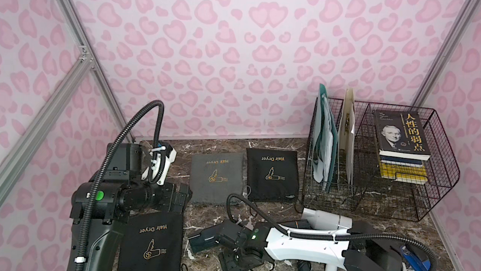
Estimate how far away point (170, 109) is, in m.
1.167
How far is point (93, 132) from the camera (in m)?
1.021
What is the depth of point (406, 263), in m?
0.881
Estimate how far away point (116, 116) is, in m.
1.144
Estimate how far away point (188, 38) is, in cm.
94.5
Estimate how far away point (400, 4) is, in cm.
86.5
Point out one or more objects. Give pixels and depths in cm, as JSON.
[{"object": "black portrait book", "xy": [401, 134], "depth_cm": 93.3}, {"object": "black wire basket", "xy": [407, 149], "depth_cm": 88.3}, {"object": "yellow striped book", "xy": [389, 165], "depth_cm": 98.4}, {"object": "black pouch at back", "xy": [271, 174], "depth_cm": 110.5}]
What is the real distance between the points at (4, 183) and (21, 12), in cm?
42.6
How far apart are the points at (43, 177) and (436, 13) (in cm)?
126.4
